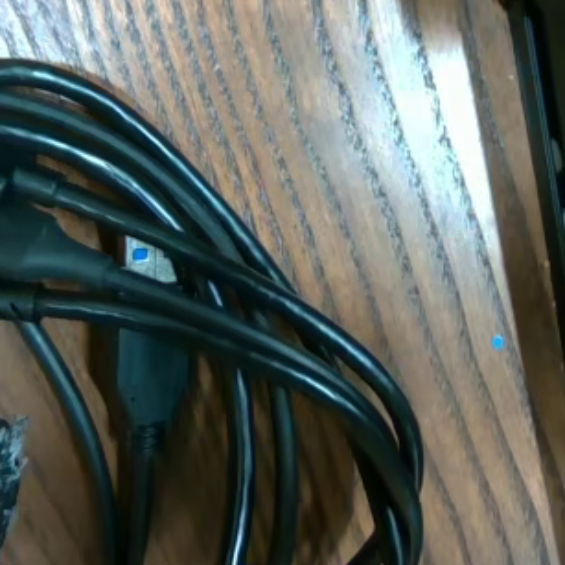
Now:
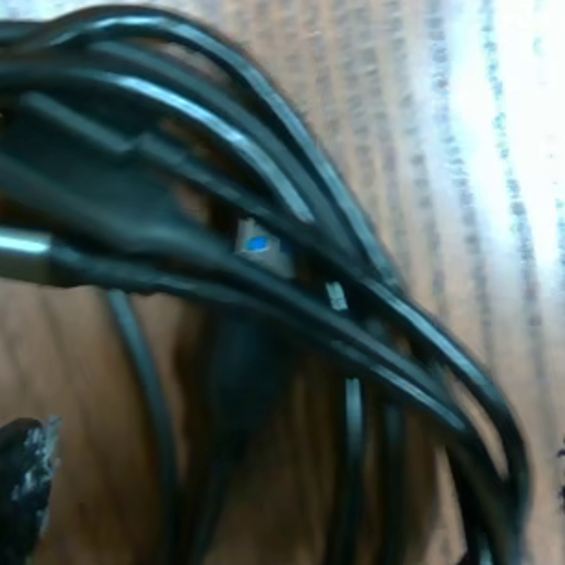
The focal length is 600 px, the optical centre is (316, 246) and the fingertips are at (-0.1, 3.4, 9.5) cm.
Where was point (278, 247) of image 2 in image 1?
[158, 256]
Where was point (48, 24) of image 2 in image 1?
out of view
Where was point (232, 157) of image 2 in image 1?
[105, 181]
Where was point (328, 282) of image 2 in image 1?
[208, 281]
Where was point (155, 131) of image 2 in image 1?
[27, 167]
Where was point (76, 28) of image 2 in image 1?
out of view
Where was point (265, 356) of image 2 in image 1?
[163, 356]
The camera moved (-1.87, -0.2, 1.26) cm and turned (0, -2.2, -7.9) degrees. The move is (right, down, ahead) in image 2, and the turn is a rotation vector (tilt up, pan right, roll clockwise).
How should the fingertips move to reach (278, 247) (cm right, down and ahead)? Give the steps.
In image 1: (158, 256)
Lens distortion: small
Corrected for the turn = (158, 256) rotated by (0, 2.2, 7.9) degrees = (182, 236)
Disparity in x = 182 − 278 = -96 px
Pixels from centre = 182 − 316 = -134 px
Depth = (focal length × move right − pixels from centre × move ahead) ÷ disparity = (600 × (-1.87) − (-134) × 1.26) ÷ (-96) = (-1122 − (-168.84)) ÷ (-96) = -953.16 ÷ (-96) = 9.9 cm
Right of the camera = (x − centre x) × depth ÷ focal length = (278 − 316) × 9.9 ÷ 600 = -0.6 cm
Down from the camera = (y − centre y) × depth ÷ focal length = (247 − 246) × 9.9 ÷ 600 = 0.0 cm
Offset = (right, down, depth) − fingertips = (-0.6, 0.0, 9.9) − (-0.1, 3.4, 9.5) = (-0.5, -3.4, 0.4) cm
Between the fingers? no
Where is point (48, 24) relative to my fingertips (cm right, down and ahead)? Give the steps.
In image 1: out of view, so can't triangulate
Estimated depth ≈ 9.2 cm
Right of the camera = (x − centre x) × depth ÷ focal length = (48 − 316) × 9.2 ÷ 600 = -4.1 cm
Down from the camera = (y − centre y) × depth ÷ focal length = (24 − 246) × 9.2 ÷ 600 = -3.4 cm
Offset = (right, down, depth) − fingertips = (-4.1, -3.4, 9.2) − (-0.1, 3.4, 9.5) = (-4.0, -6.8, -0.3) cm
Between the fingers? no
